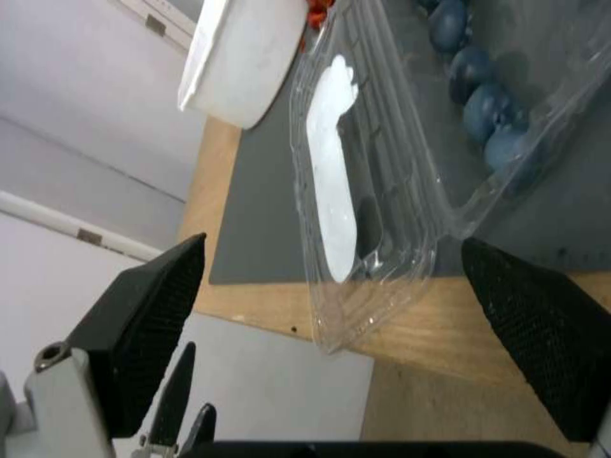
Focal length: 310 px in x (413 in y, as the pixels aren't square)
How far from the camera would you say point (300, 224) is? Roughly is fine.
Approx. 25 cm.

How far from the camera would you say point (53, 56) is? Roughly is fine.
Approx. 77 cm.

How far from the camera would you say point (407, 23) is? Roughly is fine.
Approx. 19 cm.

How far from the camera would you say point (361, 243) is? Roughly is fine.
Approx. 19 cm.

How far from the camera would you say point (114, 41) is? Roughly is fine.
Approx. 76 cm.

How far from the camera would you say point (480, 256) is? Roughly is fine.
Approx. 11 cm.

